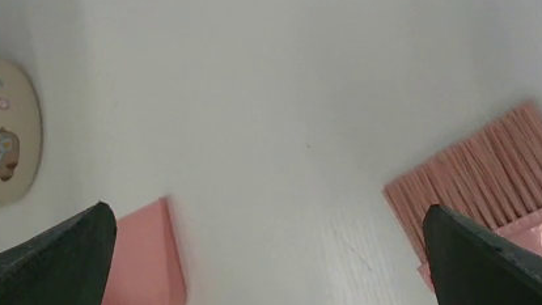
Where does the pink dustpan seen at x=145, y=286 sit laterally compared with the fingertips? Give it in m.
Left by 0.143 meters.
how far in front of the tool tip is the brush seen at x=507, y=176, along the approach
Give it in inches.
4.6 inches.
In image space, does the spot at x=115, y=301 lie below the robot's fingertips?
Yes.
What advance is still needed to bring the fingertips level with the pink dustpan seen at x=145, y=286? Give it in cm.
15.7 centimeters.
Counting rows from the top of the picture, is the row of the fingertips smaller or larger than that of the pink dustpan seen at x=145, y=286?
Smaller.
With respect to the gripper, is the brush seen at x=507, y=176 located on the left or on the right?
Right.
